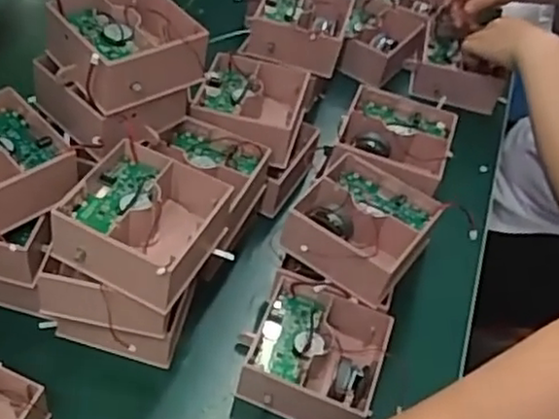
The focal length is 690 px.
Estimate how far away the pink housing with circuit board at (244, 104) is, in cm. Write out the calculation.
Endpoints: (198, 87), (301, 123)
True size ≈ 11.1 cm
Apparent size = √((301 - 198)² + (123 - 87)²) = 109 px
Depth = focal length × true size / apparent size = 690 × 11.1 / 109 = 70.3 cm
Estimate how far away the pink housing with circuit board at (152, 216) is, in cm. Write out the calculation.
Endpoints: (74, 188), (210, 256)
True size ≈ 11.6 cm
Apparent size = √((210 - 74)² + (256 - 188)²) = 152 px
Depth = focal length × true size / apparent size = 690 × 11.6 / 152 = 52.7 cm
